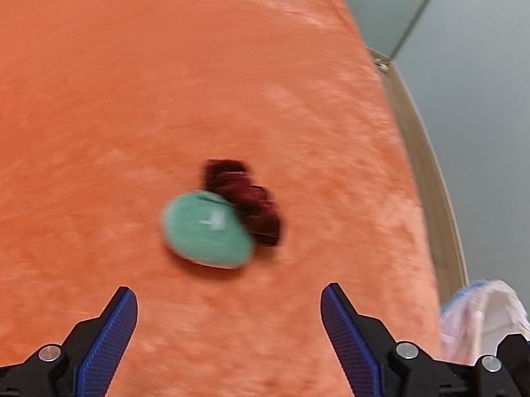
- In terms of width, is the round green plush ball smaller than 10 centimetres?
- yes
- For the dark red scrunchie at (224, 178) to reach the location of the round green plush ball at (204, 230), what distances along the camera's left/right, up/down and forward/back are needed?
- left by 1.4 centimetres; down by 4.0 centimetres; back by 1.5 centimetres
